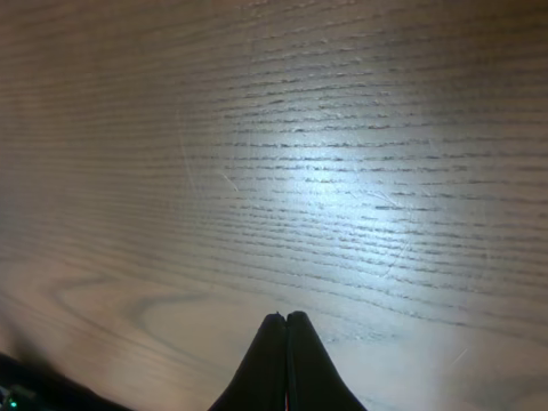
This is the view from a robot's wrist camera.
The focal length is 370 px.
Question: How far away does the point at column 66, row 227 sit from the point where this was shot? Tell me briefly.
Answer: Roughly 252 millimeters from the viewpoint.

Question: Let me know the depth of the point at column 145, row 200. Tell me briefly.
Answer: Around 202 millimeters.

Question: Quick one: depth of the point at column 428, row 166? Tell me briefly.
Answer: The depth is 127 millimeters.

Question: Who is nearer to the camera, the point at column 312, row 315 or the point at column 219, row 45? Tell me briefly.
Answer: The nearer one is the point at column 219, row 45.

